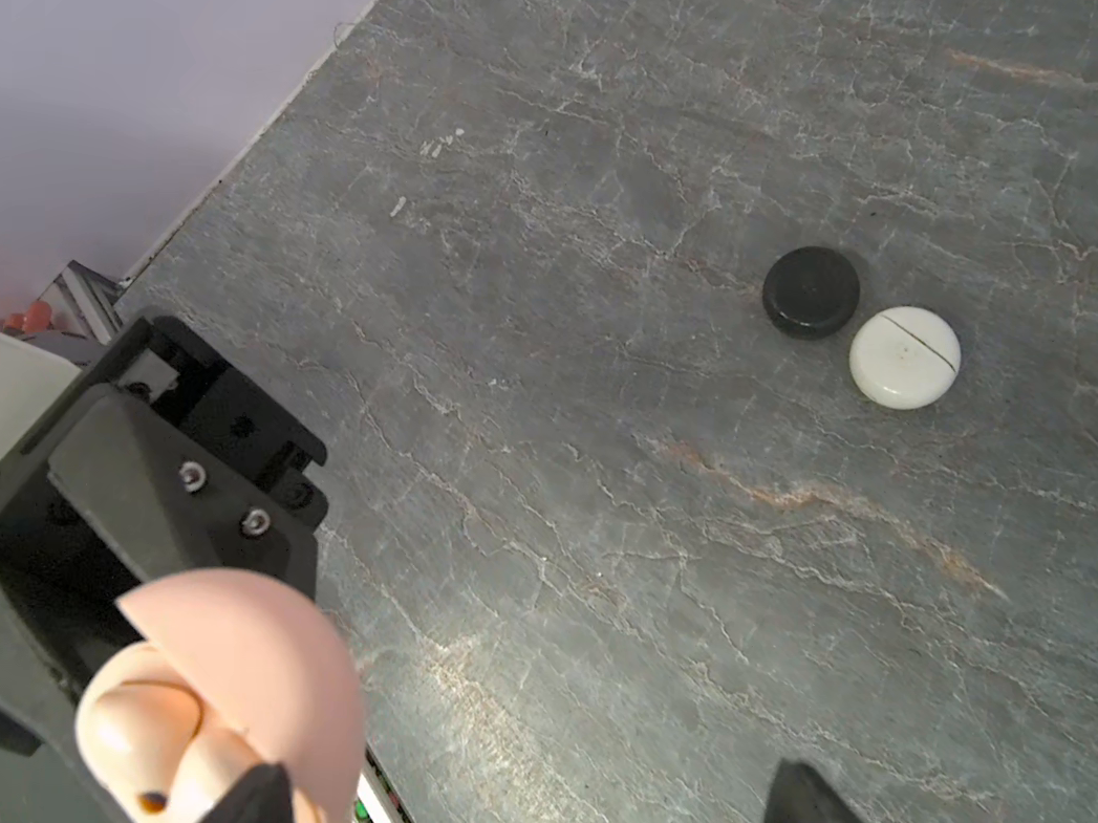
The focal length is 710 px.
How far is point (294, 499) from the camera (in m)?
0.201
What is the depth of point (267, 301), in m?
0.543
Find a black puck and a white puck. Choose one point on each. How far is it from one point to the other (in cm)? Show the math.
Black puck: pixel (812, 282), depth ≈ 38.4 cm
White puck: pixel (903, 348), depth ≈ 35.5 cm
Offset in the image plane ≈ 4.9 cm
Depth offset = 38.4 − 35.5 = 2.9 cm
Distance = √(offset in the image plane² + depth offset²) = √(4.9² + 2.9²) = 5.7 cm
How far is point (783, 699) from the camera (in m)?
0.348
